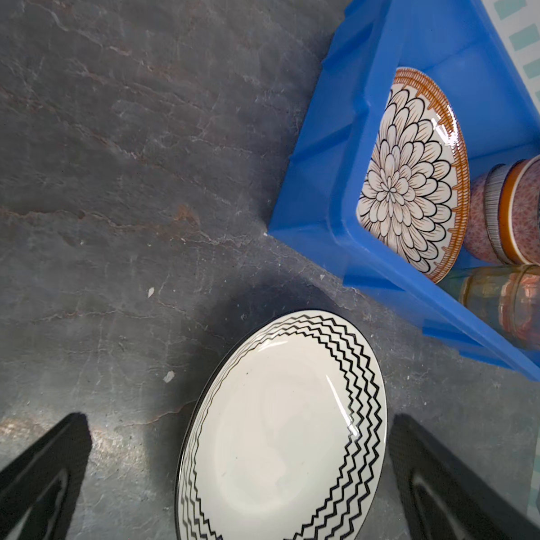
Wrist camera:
[request] Assuming the gripper stays put, which way should the zigzag-rimmed plate at <286, 435> be moved to align with it? Answer left or right.
[reply] left
[request] Looking at the picture, would you say the zigzag-rimmed plate at <286, 435> is left or right of the blue plastic bin at <436, 36>?
[reply] left
[request] Which way does the blue plastic bin at <436, 36> have to go in the picture to reach the zigzag-rimmed plate at <286, 435>? Up or down?
[reply] down
